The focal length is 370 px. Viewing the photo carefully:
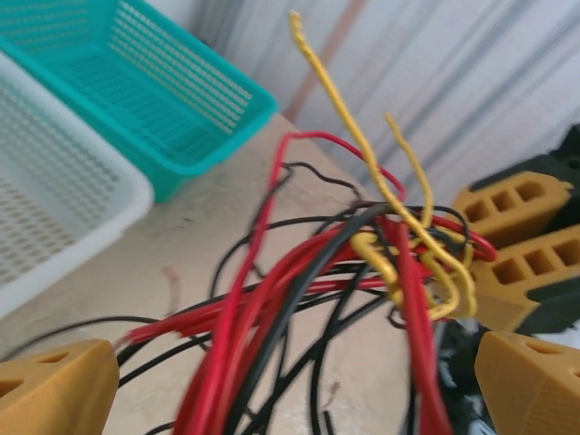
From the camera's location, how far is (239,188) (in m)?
0.565

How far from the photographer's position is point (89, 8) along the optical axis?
1.802 ft

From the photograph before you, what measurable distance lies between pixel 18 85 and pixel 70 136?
74 mm

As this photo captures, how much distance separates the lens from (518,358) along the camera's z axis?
7.7 cm

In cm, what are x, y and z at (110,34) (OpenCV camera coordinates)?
(-29.3, -30.0, 59.0)

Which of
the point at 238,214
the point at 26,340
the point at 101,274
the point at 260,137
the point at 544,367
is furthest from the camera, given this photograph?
the point at 260,137

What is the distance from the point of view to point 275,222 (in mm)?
554

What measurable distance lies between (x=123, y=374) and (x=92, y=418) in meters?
0.293

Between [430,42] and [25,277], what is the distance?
2.218ft

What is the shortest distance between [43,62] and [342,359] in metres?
0.588

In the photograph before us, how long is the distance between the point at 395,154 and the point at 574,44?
325 millimetres

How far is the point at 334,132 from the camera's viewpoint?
80.1cm

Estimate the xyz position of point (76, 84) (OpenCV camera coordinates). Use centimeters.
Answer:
(-31.2, -19.4, 52.6)

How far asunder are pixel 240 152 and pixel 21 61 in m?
0.320

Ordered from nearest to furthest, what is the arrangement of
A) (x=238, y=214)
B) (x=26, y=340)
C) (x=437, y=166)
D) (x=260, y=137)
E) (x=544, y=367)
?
(x=544, y=367), (x=26, y=340), (x=238, y=214), (x=260, y=137), (x=437, y=166)

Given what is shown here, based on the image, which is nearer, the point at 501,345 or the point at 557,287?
the point at 501,345

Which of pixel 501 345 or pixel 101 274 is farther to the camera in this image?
pixel 101 274

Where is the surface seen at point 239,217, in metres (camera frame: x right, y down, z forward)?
(-0.074, 0.000, 0.529)

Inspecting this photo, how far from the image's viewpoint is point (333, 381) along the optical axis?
439 millimetres

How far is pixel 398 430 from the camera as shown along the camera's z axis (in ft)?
1.446

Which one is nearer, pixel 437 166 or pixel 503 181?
pixel 503 181

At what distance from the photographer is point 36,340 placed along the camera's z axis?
320 millimetres

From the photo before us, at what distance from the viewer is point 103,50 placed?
1.959 ft
